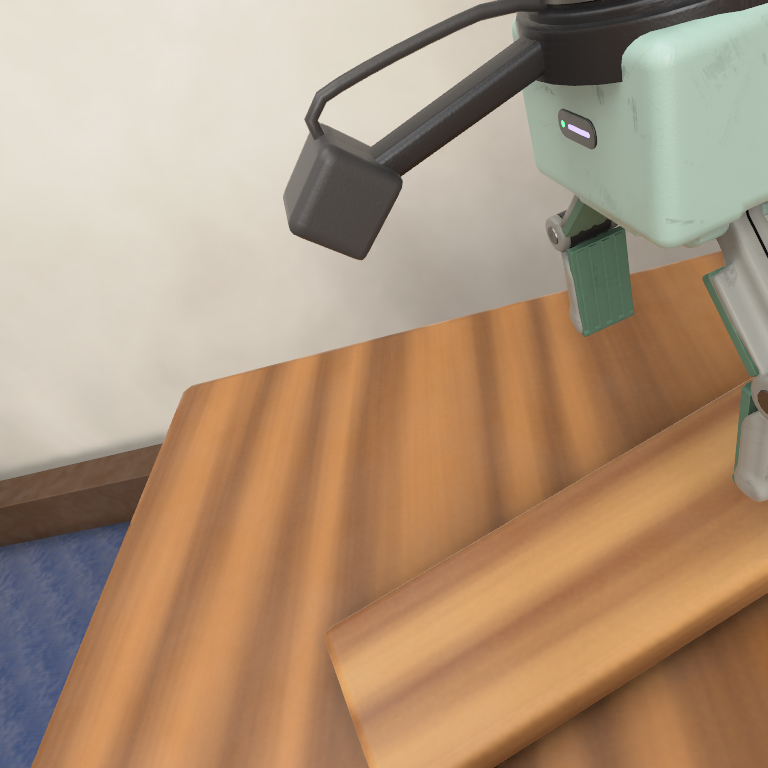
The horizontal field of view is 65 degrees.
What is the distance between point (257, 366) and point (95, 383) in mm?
359

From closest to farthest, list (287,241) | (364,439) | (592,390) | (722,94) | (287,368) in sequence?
(722,94), (592,390), (364,439), (287,368), (287,241)

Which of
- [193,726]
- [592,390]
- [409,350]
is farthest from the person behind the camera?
[409,350]

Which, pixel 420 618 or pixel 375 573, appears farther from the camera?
pixel 375 573

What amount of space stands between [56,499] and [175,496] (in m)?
1.128

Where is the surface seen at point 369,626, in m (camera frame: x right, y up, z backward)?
(-0.006, -0.095, -0.236)

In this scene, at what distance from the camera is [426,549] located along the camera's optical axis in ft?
0.916

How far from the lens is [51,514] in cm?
134.7

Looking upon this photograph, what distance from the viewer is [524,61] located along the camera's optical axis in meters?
0.143

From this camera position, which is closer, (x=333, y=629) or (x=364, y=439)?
(x=333, y=629)

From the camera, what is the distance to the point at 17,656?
117.8cm

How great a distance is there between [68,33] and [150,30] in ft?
0.382

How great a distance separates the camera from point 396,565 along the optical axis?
278 millimetres

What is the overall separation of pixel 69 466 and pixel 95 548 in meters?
0.195

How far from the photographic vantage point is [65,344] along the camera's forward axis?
1212 mm

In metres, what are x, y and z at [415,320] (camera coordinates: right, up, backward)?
(0.060, 0.121, -1.149)

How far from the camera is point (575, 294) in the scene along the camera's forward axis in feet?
0.831

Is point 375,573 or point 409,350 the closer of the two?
point 375,573

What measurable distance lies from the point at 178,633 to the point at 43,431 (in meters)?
1.292

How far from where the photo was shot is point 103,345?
3.972ft

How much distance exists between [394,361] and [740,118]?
0.272 meters

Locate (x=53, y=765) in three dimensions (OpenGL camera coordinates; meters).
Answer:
(-0.144, -0.166, -0.262)

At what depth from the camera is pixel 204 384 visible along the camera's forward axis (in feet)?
1.460
